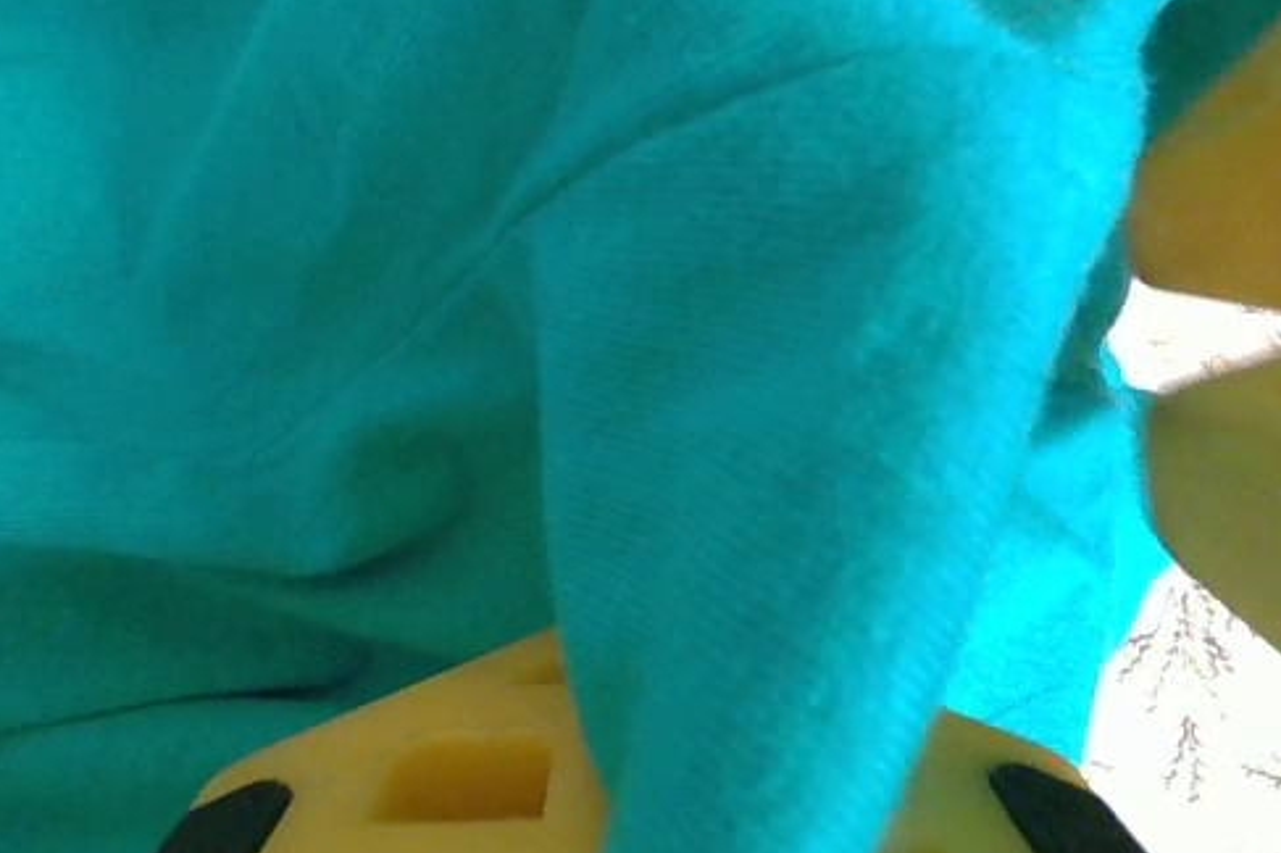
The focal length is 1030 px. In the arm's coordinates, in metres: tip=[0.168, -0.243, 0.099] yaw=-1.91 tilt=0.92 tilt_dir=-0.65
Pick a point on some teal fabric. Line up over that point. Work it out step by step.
Teal fabric: at (203, 180)
Where the gripper would land: (485, 687)
Offset right in the image: about -0.046 m
Offset up in the image: about 0.065 m
Image right, in the arm's axes = (cos(yaw), sin(yaw)) = (cos(-1.91), sin(-1.91)) = (-0.333, -0.943)
Image up, in the arm's axes = (-sin(yaw), cos(yaw)) = (0.943, -0.333)
Move = offset right * image right + offset up * image up = -0.046 * (-0.333, -0.943) + 0.065 * (0.943, -0.333) = (0.077, 0.022) m
Target = tip + move = (0.168, -0.243) + (0.077, 0.022) = (0.245, -0.221) m
Distance to move = sqrt(0.077^2 + 0.022^2) = 0.080 m
Already lined up (within 0.02 m)? 0.080 >= 0.02, so no
